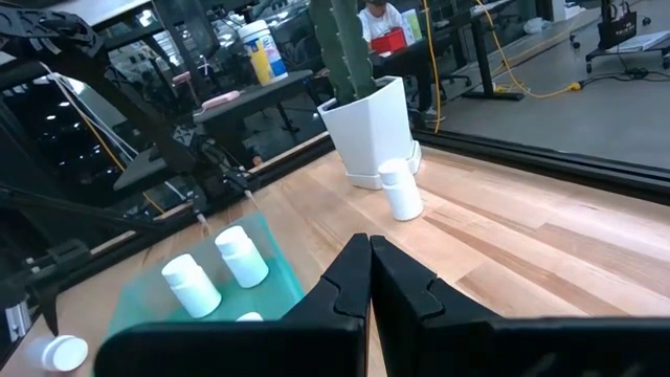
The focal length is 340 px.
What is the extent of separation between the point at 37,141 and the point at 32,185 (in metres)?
0.887

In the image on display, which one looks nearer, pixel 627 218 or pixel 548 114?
pixel 627 218

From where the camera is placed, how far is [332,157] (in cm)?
75.7

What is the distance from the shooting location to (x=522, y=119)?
2.775 m

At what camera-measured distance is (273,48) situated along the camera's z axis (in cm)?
129.9

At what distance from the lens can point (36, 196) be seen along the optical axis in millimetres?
614

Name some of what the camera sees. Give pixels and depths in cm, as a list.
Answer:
- pot (372, 126): 48.3 cm

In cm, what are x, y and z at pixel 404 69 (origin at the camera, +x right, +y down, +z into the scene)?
(52.4, -98.0, 278.4)

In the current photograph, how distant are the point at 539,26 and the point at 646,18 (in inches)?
47.94

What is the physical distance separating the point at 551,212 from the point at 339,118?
0.291 m

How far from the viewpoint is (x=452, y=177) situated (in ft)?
1.603

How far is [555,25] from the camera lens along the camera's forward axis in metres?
4.329

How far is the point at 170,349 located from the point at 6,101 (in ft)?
12.837

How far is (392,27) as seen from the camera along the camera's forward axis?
269.0 cm

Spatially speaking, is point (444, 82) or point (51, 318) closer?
point (51, 318)

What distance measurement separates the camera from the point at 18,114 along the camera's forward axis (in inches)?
110.40

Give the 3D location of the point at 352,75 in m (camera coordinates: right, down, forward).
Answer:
(0.017, -0.167, 0.501)

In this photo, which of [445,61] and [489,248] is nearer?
[489,248]
